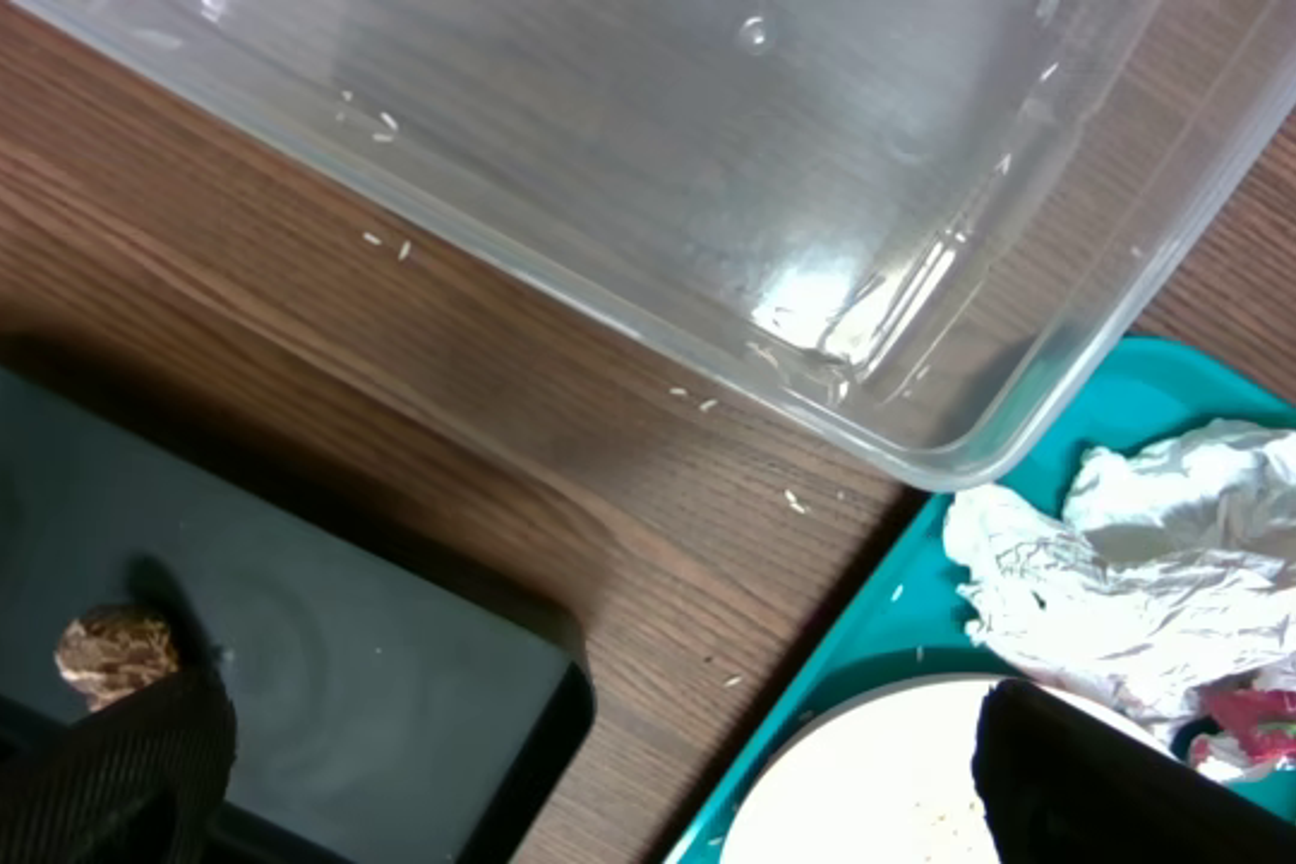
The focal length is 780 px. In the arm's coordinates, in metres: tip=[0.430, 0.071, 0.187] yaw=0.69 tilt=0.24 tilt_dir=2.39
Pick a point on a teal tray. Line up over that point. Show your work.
Teal tray: at (1162, 387)
Going straight down, the gripper lands at: (622, 413)
Offset right in the picture ~ 0.185 m
Offset up in the picture ~ 0.014 m
Picture right, in the arm's axes = (cos(yaw), sin(yaw)) = (cos(0.69), sin(0.69)) = (0.771, 0.637)
Picture up, in the arm's axes = (-sin(yaw), cos(yaw)) = (-0.637, 0.771)
Move = offset right * picture right + offset up * picture up = 0.185 * (0.771, 0.637) + 0.014 * (-0.637, 0.771) = (0.134, 0.129) m
Goal = tip + move = (0.430, 0.071) + (0.134, 0.129) = (0.564, 0.200) m
Length of the move = sqrt(0.134**2 + 0.129**2) = 0.186 m
Lined up already (within 0.02 m)? 0.186 >= 0.02, so no
